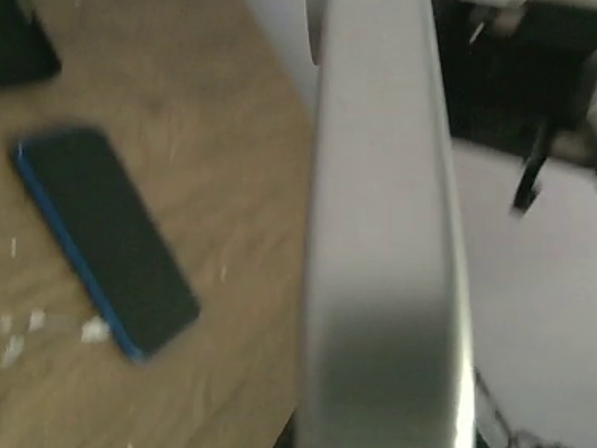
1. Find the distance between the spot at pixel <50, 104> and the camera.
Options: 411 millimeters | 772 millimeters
411 millimeters
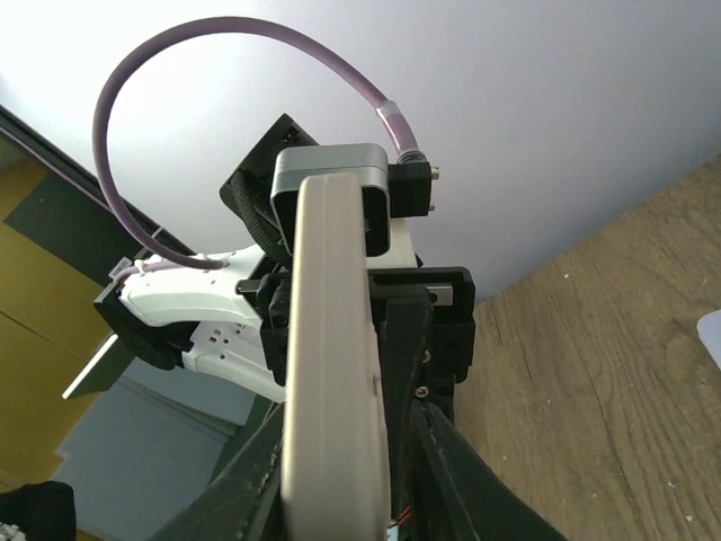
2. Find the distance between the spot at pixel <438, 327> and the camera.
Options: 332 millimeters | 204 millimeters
204 millimeters
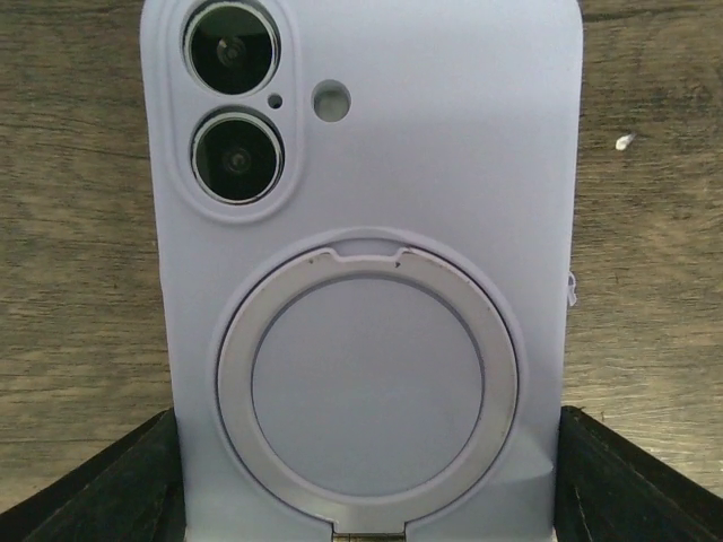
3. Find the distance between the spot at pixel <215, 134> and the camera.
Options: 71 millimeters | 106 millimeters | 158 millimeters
71 millimeters
